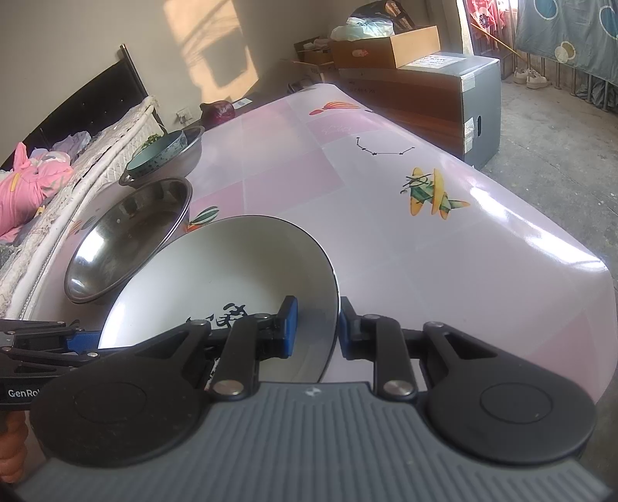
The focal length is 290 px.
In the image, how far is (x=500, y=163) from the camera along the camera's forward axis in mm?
981

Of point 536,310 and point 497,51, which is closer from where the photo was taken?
point 536,310

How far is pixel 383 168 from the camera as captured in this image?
0.276 m

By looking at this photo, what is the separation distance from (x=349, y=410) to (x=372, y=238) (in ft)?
0.563

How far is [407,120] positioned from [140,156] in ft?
2.911

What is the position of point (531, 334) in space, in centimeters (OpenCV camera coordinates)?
(12.6, 5.8, 12.3)

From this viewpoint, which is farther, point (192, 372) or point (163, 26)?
point (163, 26)

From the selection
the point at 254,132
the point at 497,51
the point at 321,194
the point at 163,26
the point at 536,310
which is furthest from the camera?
the point at 497,51

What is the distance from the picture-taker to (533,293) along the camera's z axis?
0.140 metres

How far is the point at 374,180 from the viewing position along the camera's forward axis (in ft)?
0.872

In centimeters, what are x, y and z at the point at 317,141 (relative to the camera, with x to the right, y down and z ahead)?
(0.5, -12.2, 36.3)

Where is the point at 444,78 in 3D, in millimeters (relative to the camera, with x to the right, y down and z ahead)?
(395, -470, 711)

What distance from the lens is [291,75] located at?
184.0 centimetres

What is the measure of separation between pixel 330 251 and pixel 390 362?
15.3 centimetres

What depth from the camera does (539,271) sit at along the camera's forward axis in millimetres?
148

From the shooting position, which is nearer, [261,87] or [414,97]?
[414,97]

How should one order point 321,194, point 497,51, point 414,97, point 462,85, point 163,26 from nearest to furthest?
point 321,194 → point 462,85 → point 414,97 → point 163,26 → point 497,51

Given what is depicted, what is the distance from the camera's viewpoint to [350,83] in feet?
3.465

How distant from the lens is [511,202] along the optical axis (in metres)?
0.203

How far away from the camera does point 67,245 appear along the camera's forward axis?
40.9 centimetres

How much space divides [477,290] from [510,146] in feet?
4.160

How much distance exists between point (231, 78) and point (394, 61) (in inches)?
53.63

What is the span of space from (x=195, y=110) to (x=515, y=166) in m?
1.975
